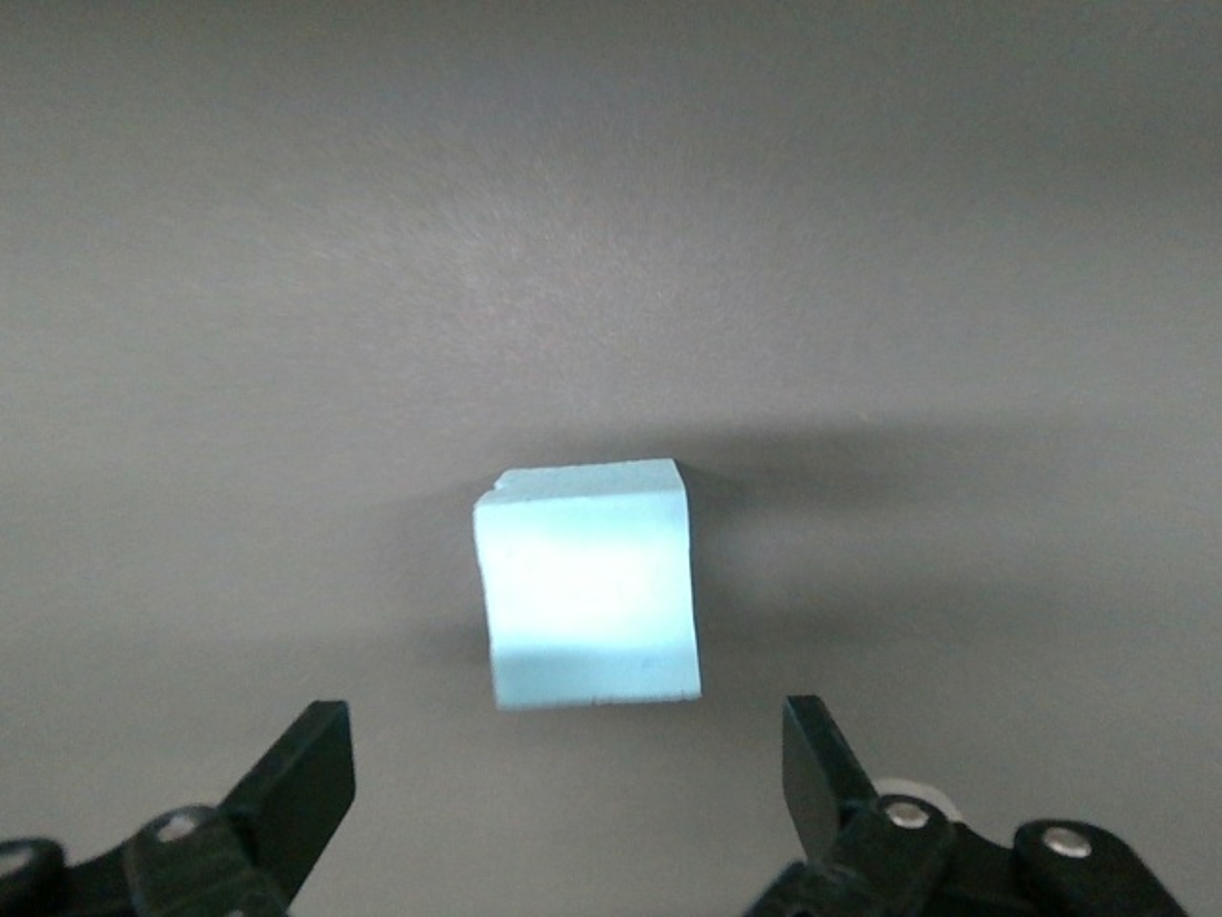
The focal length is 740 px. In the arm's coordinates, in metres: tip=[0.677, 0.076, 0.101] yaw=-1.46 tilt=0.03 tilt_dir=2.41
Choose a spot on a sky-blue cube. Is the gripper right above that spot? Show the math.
Sky-blue cube: pixel (587, 585)
Where the gripper would land: (583, 675)
Gap right in the image ~ 0.002 m
Gap up in the image ~ 0.026 m
Image right, in the arm's axes = (cos(yaw), sin(yaw)) = (cos(-1.46), sin(-1.46)) = (0.111, -0.994)
Image up, in the arm's axes = (-sin(yaw), cos(yaw)) = (0.994, 0.111)
Move = gap right * image right + gap up * image up = 0.002 * (0.111, -0.994) + 0.026 * (0.994, 0.111) = (0.026, 0.001) m
Goal = tip + move = (0.677, 0.076) + (0.026, 0.001) = (0.703, 0.077) m
Length of the move = sqrt(0.026**2 + 0.001**2) = 0.026 m
Lined up (within 0.02 m)? 0.026 >= 0.02, so no
